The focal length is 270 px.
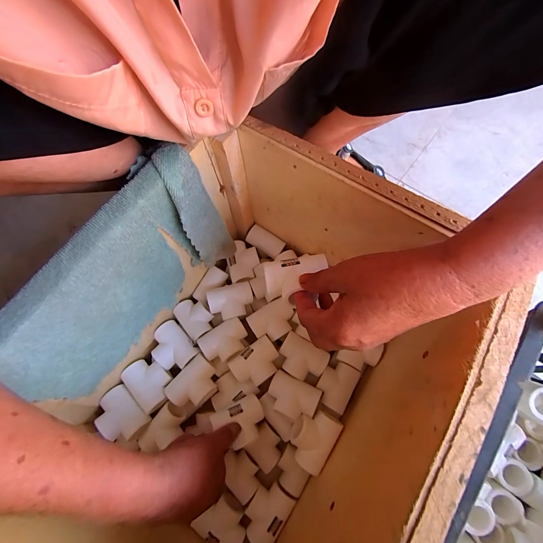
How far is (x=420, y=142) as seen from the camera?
56.1 centimetres

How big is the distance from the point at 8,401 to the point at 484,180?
0.715m

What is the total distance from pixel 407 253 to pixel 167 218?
0.214 metres

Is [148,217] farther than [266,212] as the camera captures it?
No

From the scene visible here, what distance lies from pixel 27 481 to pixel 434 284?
26.7cm

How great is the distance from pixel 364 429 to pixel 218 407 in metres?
0.190

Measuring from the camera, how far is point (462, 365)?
0.183 metres

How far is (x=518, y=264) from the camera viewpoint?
0.451 feet

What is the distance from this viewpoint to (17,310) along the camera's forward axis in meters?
0.198

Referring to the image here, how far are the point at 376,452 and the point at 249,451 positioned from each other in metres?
0.189

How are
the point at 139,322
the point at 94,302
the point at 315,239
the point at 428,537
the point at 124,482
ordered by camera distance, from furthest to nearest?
the point at 315,239
the point at 139,322
the point at 94,302
the point at 124,482
the point at 428,537

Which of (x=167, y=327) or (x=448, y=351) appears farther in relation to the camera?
(x=167, y=327)

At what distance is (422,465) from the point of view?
6.56 inches

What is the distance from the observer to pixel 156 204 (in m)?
0.243

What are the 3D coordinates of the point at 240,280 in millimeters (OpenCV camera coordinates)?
(-47, 14, 403)

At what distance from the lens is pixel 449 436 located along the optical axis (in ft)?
0.540

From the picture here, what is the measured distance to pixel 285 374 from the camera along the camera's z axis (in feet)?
1.171

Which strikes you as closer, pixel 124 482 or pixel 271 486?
pixel 124 482

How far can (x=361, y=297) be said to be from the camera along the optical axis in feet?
0.580

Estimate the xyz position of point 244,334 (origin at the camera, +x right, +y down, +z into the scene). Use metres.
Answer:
(-0.038, 0.087, 0.375)

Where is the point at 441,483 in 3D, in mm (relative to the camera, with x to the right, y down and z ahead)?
(98, 122, 156)

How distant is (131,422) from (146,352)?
0.086m

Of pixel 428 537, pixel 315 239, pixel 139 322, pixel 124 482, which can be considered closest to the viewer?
pixel 428 537
